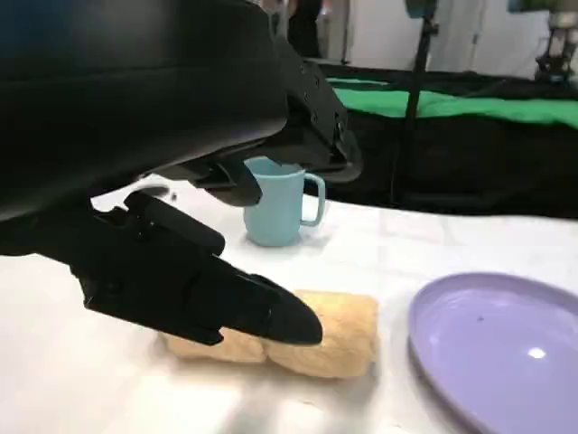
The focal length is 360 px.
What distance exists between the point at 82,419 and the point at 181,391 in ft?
0.213

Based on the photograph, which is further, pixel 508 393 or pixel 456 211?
pixel 456 211

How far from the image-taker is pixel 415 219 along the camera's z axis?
528mm

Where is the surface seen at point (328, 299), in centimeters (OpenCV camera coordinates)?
(2.6, 6.1, 26.8)

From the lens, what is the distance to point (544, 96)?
95.8 centimetres

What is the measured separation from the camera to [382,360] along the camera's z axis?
0.290m

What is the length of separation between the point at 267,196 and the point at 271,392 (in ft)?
0.654

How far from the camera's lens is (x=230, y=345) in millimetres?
257

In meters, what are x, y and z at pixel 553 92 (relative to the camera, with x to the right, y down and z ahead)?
(0.722, -0.352, 0.978)

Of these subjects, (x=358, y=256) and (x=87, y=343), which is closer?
(x=87, y=343)

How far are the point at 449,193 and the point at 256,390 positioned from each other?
2.437 feet

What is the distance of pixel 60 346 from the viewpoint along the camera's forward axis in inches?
11.49

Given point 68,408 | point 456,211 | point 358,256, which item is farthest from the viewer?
point 456,211

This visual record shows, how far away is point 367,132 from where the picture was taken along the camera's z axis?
86.4cm

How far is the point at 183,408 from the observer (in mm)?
247

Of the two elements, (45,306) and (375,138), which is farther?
(375,138)

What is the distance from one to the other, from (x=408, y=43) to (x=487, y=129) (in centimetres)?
107.7

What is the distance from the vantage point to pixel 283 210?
403 mm

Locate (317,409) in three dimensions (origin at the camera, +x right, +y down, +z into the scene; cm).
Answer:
(1.7, 13.5, 25.0)

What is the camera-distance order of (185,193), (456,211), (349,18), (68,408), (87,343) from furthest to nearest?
(349,18) > (456,211) > (185,193) > (87,343) > (68,408)

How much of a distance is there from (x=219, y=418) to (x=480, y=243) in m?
0.390

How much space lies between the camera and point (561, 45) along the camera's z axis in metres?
1.001

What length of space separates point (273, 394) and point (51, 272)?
0.939ft
